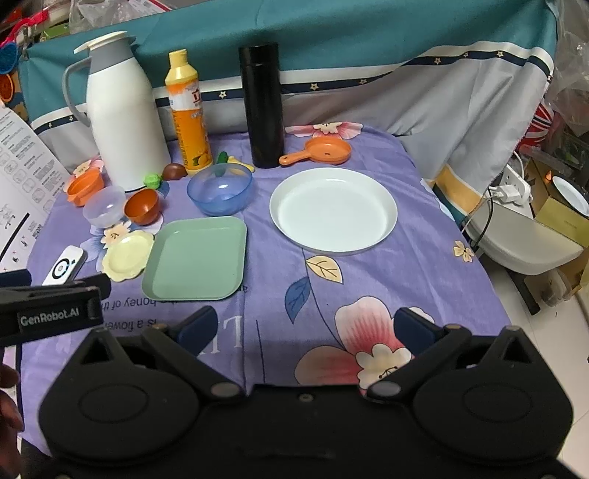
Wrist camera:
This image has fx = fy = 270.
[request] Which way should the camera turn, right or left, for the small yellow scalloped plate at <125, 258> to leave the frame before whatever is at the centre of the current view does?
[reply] right
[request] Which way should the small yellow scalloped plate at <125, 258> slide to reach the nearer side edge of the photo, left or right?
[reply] left
